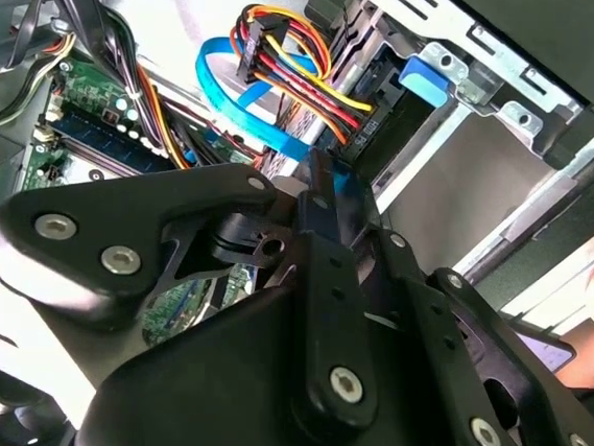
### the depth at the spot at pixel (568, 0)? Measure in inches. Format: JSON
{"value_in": 4.2}

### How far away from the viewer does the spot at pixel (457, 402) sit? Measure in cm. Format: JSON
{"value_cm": 7.3}

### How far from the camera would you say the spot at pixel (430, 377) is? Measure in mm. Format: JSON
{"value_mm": 78}

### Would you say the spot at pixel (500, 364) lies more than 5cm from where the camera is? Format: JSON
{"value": true}

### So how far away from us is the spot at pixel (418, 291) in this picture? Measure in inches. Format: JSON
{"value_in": 3.9}

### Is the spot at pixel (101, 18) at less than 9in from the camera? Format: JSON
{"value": true}

